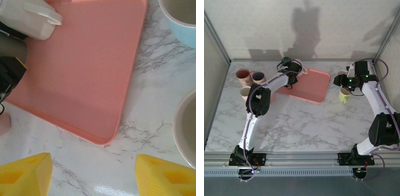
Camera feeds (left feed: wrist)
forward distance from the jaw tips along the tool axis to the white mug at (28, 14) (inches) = 10.9
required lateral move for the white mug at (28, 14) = left
